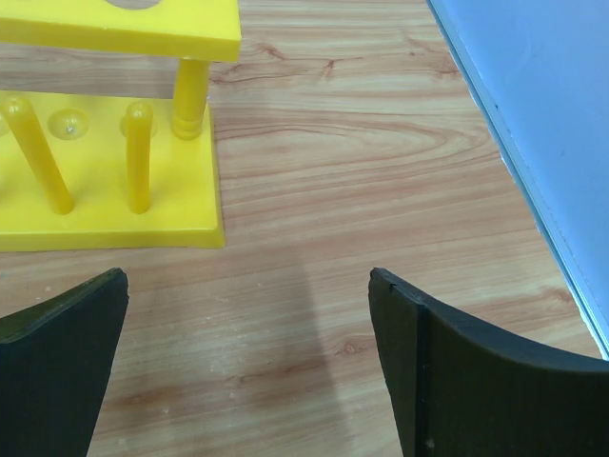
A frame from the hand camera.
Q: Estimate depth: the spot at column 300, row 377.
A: ~0.185m
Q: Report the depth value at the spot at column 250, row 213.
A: ~0.208m
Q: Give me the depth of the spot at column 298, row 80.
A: ~0.252m
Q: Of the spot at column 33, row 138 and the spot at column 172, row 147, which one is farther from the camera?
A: The spot at column 172, row 147
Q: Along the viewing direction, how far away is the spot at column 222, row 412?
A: ~0.169m
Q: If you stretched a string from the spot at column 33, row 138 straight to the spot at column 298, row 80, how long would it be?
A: ~0.166m
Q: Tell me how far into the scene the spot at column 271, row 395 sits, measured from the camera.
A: ~0.178m
